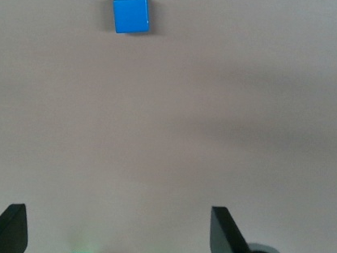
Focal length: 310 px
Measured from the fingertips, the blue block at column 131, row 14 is 351 millimetres away.
